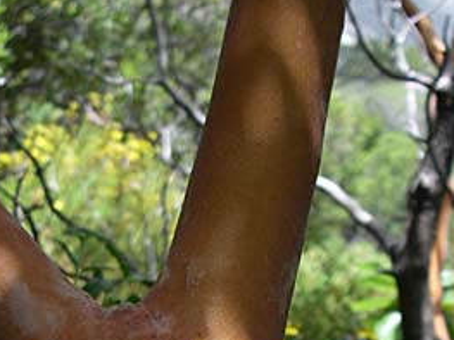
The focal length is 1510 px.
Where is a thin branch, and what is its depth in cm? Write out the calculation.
Pixel: (68, 220)
Opposite edges: (11, 125), (138, 280)
Apparent size = √((138 - 11)² + (280 - 125)²) = 200 px
True size ≈ 13.4 cm
Distance = focal length · true size / apparent size = 1510 · 13.4 / 200 = 101.2 cm
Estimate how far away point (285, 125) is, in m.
0.658
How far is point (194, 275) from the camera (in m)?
0.655
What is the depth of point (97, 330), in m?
0.652
